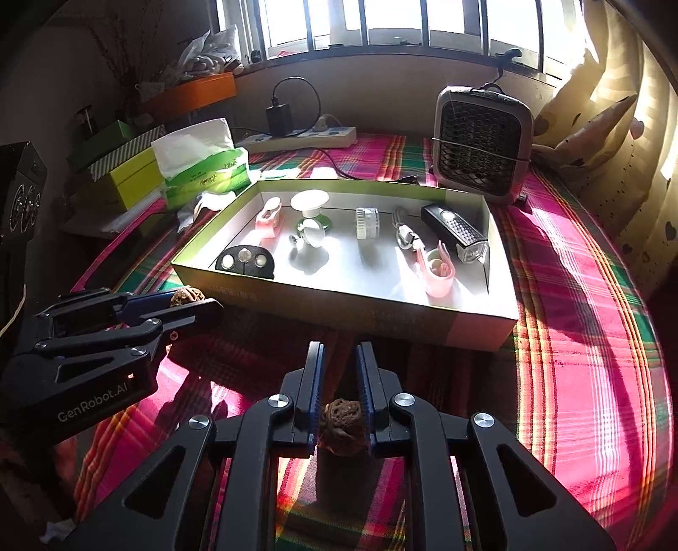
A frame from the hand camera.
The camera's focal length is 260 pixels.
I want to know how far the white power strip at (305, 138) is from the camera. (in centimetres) Roughly 43.8 cm.
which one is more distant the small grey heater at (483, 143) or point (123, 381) It would be the small grey heater at (483, 143).
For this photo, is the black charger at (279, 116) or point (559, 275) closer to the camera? Going with point (559, 275).
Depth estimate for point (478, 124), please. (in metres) Roughly 0.212 m from the viewpoint.
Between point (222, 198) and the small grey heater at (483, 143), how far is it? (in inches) Approximately 12.4 in.
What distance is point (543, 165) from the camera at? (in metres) Roughly 0.378 m from the viewpoint.
